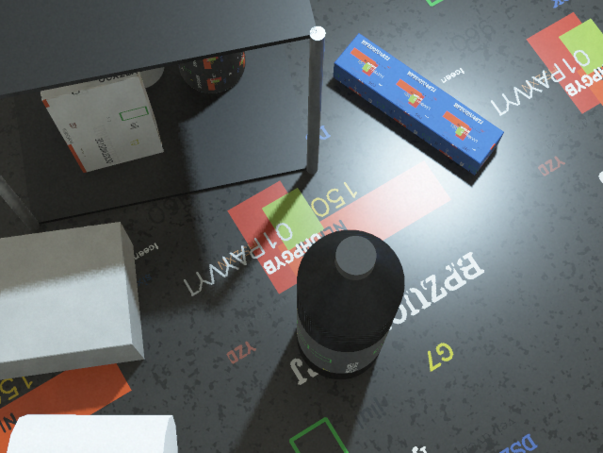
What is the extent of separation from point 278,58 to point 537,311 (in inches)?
15.51

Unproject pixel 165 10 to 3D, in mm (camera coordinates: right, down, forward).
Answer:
(-109, -172, 821)

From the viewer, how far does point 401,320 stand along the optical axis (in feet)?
3.478

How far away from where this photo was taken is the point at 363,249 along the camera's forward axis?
0.759 m

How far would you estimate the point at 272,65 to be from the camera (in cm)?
113.8

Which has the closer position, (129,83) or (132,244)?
(129,83)

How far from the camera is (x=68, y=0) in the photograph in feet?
2.701

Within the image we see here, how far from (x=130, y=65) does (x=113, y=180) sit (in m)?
0.308

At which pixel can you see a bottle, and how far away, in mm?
[347,302], 792 mm

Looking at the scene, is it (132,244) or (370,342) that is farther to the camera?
(132,244)

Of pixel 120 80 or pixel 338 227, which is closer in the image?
pixel 120 80

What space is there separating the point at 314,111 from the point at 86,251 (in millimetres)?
260

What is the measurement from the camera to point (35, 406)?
1.032 m

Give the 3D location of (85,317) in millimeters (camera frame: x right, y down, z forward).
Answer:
(-206, 86, 975)

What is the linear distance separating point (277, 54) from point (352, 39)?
0.088 metres

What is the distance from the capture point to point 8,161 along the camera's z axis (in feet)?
3.642

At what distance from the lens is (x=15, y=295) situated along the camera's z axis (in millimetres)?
981

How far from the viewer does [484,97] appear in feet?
3.723
